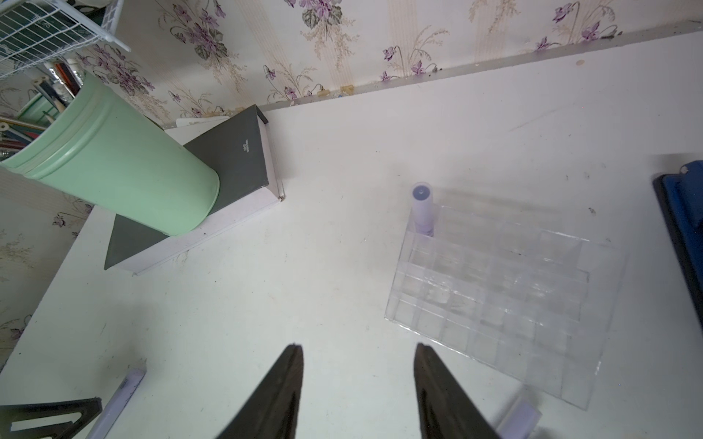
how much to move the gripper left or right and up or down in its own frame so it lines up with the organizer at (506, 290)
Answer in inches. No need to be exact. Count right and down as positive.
[6, 3]
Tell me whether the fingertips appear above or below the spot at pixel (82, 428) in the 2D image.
above
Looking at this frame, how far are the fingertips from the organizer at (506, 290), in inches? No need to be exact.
8
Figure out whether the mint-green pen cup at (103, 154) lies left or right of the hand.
left
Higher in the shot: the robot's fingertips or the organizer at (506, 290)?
the organizer at (506, 290)
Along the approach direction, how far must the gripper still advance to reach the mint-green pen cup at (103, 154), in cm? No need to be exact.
17
